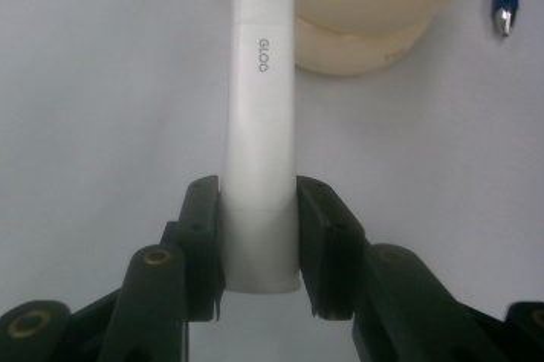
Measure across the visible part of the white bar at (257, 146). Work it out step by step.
Actual size ≈ 1.7 cm
Opposite edges: (227, 147), (293, 145)
Size in the image = √((293 - 227)² + (147 - 145)²) = 66 px
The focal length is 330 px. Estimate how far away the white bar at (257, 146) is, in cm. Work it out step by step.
Distance = focal length × actual size / size in the image = 330 × 1.7 / 66 = 8.5 cm
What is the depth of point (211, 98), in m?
0.177
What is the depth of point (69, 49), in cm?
18.0
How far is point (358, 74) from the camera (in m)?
0.185
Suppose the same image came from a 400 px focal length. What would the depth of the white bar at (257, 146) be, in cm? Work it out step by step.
Distance = focal length × actual size / size in the image = 400 × 1.7 / 66 = 10.3 cm
